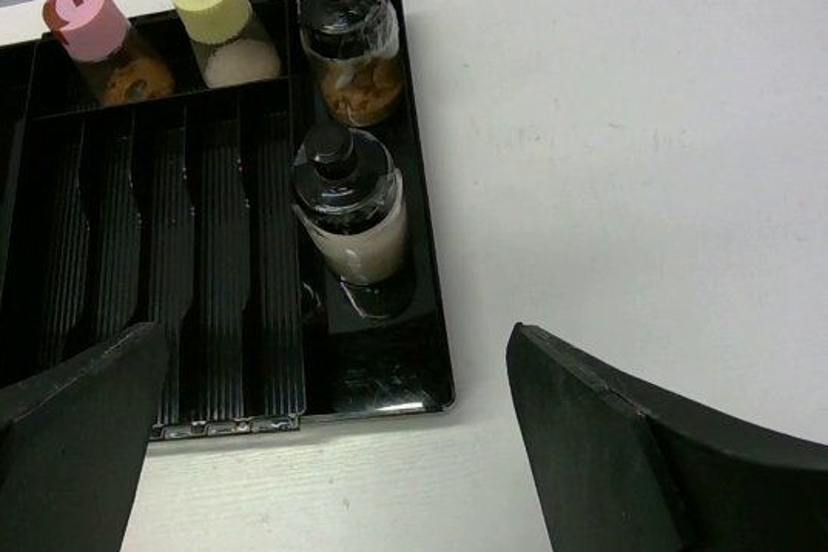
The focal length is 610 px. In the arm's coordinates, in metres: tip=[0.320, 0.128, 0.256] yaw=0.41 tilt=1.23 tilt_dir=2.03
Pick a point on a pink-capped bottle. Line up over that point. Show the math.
Pink-capped bottle: pixel (100, 40)
Where the gripper would land: (405, 430)
Gap right in the image ≈ -0.194 m
Gap up in the image ≈ 0.260 m
Image right, in the arm's axes = (cos(yaw), sin(yaw)) = (cos(0.41), sin(0.41)) = (0.917, 0.399)
Image up, in the arm's axes = (-sin(yaw), cos(yaw)) = (-0.399, 0.917)
Move = gap right × image right + gap up × image up = -0.194 × (0.917, 0.399) + 0.260 × (-0.399, 0.917) = (-0.282, 0.161) m
Target = tip + move = (0.320, 0.128) + (-0.282, 0.161) = (0.038, 0.289) m
Length of the move = √((-0.282)² + 0.161²) = 0.325 m
Lined up before moving (within 0.02 m)? 0.325 ≥ 0.02, so no
